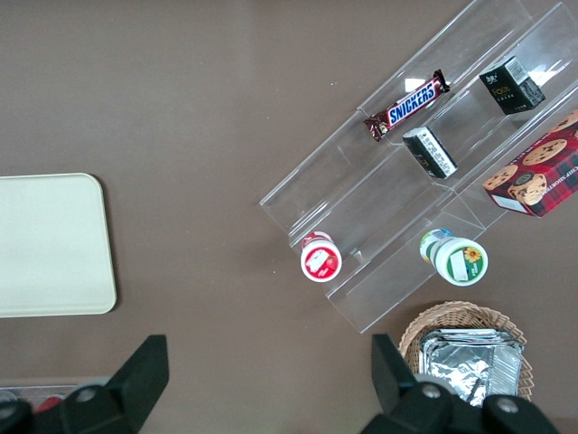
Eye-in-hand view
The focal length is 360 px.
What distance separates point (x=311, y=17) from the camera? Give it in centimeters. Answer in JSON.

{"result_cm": 56}

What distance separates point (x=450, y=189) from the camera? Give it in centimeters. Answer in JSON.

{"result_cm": 51}

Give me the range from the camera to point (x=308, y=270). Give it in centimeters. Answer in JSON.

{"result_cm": 45}

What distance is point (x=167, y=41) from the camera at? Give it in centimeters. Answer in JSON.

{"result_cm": 57}

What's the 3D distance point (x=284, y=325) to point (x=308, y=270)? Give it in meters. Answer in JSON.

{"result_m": 0.24}

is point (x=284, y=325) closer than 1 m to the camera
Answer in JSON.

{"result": true}

